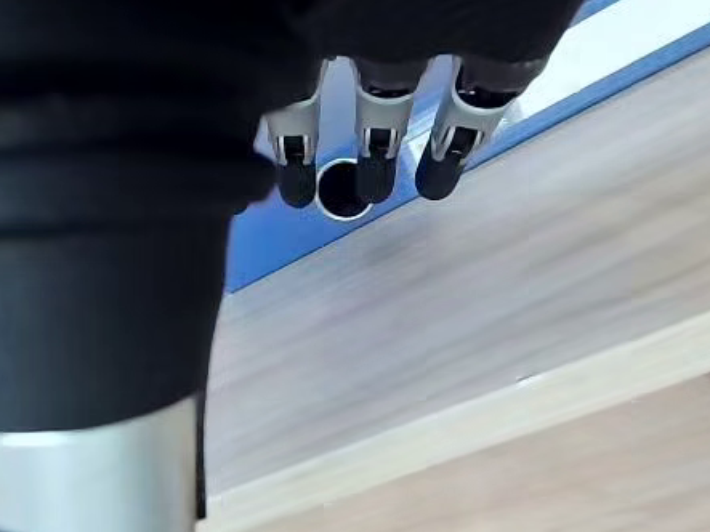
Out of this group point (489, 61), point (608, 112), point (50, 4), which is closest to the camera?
point (50, 4)

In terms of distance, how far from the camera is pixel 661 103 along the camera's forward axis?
208 mm

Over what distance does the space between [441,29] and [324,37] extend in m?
0.021

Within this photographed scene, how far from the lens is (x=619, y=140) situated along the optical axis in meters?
0.205

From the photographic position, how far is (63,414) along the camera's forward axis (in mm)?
55

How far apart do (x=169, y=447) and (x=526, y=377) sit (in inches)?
4.16

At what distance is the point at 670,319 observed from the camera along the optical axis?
13.1 centimetres

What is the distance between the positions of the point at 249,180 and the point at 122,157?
17 mm

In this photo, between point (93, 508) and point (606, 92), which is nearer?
point (93, 508)

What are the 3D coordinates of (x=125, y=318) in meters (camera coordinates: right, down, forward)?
(-0.028, 0.006, 0.056)

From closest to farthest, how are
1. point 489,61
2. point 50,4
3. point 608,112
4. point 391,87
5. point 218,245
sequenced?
1. point 50,4
2. point 218,245
3. point 489,61
4. point 391,87
5. point 608,112

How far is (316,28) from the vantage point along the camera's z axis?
65 millimetres

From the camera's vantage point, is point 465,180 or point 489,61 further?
point 465,180

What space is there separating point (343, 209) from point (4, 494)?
0.142m

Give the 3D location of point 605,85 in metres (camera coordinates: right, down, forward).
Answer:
(0.108, -0.078, 0.222)

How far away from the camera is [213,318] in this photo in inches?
2.71

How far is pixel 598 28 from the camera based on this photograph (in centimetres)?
21.0

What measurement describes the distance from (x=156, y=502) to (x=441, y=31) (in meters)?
0.083

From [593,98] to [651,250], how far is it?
0.101m

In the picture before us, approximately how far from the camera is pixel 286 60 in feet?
0.200

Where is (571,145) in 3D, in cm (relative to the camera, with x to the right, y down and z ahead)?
(9.3, -5.2, 21.9)

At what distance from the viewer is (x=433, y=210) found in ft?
0.782

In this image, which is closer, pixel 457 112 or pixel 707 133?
pixel 457 112
